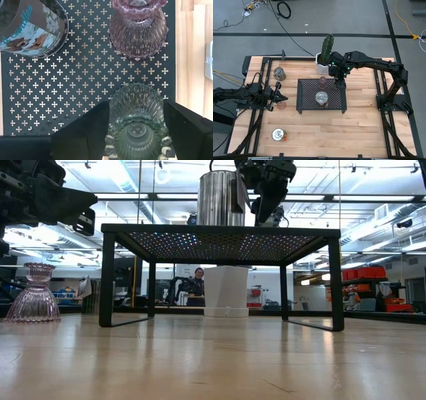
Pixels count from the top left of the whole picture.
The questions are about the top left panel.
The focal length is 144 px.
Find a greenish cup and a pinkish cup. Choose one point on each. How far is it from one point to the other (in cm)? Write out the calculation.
Greenish cup: pixel (136, 116), depth ≈ 8.8 cm
Pinkish cup: pixel (138, 27), depth ≈ 12.0 cm
Offset across the image ≈ 6.7 cm
Depth offset = 12.0 − 8.8 = 3.2 cm
Distance = √(offset across the image² + depth offset²) = √(6.7² + 3.2²) = 7.4 cm
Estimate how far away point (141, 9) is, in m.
0.085
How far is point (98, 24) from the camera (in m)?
0.174
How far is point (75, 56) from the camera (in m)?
0.176
